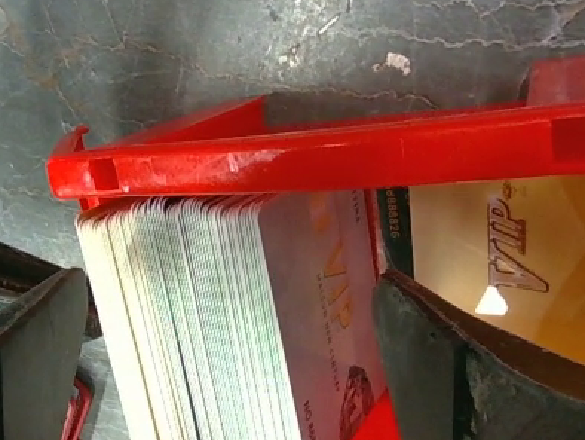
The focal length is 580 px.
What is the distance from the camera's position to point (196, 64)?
193 millimetres

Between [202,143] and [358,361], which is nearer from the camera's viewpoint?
[202,143]

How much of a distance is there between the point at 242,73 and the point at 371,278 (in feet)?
0.26

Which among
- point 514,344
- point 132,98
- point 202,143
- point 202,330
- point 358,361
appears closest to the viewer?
point 514,344

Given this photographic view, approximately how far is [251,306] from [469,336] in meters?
0.06

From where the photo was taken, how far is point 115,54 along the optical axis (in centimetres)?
20.3

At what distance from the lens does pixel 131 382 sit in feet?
0.57

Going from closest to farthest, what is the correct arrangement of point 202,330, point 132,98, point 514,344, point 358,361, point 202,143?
point 514,344, point 202,143, point 202,330, point 358,361, point 132,98

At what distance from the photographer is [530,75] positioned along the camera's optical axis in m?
0.16

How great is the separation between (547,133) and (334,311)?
0.280ft

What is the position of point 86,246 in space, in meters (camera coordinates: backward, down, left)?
(-0.163, 0.007, 0.059)

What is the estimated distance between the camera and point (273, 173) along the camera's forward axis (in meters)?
0.12

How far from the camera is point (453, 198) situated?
0.18m

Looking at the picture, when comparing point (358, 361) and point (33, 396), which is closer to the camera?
point (33, 396)

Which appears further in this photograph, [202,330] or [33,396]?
[202,330]

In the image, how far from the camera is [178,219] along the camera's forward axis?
14.8 cm

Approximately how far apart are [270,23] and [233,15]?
0.51 inches

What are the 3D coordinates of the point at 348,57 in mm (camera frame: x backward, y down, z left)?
(-175, -49, -16)

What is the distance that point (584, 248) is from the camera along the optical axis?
169 mm

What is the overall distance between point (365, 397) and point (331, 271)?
49 mm

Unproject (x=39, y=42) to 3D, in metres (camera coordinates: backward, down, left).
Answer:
(-0.213, -0.068, 0.097)

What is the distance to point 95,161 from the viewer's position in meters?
0.13

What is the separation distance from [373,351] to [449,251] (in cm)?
4.0
